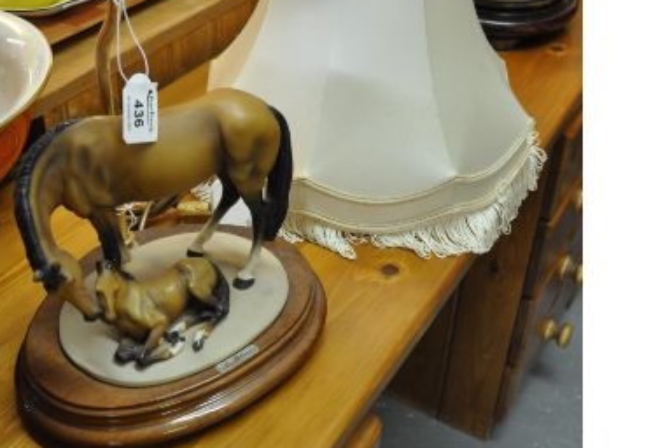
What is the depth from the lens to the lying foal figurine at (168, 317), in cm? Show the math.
Edge pixels: (95, 295), (229, 295)
True size across the line of sight ≈ 9.3 cm
Size in pixels = 229 - 95 = 134 px
Focal length ≈ 790 px
Distance from the camera = focal length * true size / size in pixels = 790 * 9.3 / 134 = 54.8 cm
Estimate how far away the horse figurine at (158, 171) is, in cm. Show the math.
Edge pixels: (15, 220), (293, 167)
True size across the line of sight ≈ 18.3 cm
Size in pixels = sqrt((293 - 15)^2 + (220 - 167)^2) = 283 px
Distance from the camera = focal length * true size / size in pixels = 790 * 18.3 / 283 = 51.1 cm
